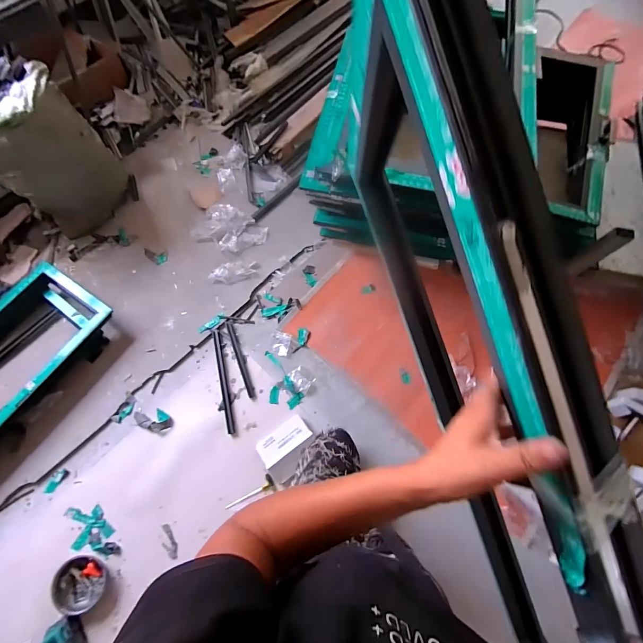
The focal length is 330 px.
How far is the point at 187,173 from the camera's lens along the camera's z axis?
1999 millimetres

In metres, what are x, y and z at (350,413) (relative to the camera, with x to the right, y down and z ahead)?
(0.129, 0.409, 1.482)

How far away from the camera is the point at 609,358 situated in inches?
61.84

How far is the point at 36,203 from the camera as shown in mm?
1664

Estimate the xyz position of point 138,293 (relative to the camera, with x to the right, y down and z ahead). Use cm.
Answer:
(-93.2, -14.2, 169.4)

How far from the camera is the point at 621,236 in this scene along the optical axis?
1197 millimetres

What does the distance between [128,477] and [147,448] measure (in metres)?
0.13

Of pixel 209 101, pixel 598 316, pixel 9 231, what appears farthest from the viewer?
pixel 209 101

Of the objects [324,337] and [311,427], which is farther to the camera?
[324,337]

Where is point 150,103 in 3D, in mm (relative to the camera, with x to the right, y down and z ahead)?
(-1095, -1401, 2138)

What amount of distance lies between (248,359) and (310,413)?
1.253 feet

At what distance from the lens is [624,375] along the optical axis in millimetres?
1526

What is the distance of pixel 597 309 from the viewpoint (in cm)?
156.8

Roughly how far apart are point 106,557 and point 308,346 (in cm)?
113.7

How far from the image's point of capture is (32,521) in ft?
4.44

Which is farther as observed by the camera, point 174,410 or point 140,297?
point 140,297

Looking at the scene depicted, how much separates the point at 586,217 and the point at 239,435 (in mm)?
1598

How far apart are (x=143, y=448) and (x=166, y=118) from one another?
80.53 inches

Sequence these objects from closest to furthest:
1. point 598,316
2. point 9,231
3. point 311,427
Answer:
point 311,427 → point 598,316 → point 9,231

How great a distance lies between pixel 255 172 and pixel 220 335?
104.5 centimetres

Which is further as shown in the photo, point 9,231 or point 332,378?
point 9,231

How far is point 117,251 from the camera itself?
5.942 ft

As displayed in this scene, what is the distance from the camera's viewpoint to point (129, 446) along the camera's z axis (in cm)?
144.4
